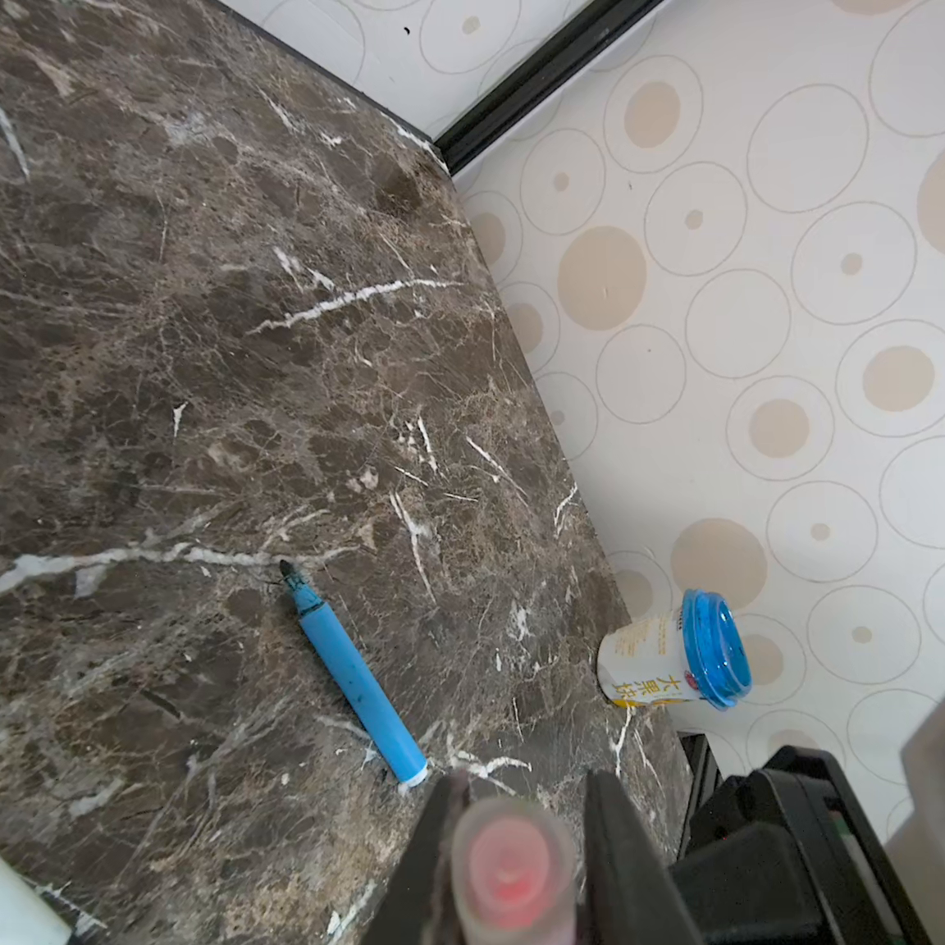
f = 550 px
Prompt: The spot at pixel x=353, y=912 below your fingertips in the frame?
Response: Yes

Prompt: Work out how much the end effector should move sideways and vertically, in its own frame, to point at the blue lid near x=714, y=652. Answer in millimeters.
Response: Right: 154 mm; down: 220 mm

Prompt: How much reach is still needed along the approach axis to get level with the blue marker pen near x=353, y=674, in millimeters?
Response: 135 mm

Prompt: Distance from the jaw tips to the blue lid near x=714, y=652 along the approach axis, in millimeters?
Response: 279 mm

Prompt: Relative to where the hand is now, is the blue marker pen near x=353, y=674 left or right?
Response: Left

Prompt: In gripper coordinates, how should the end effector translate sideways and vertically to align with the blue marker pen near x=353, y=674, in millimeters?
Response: Left: 81 mm; down: 102 mm

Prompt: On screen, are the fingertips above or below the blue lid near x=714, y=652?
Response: Below

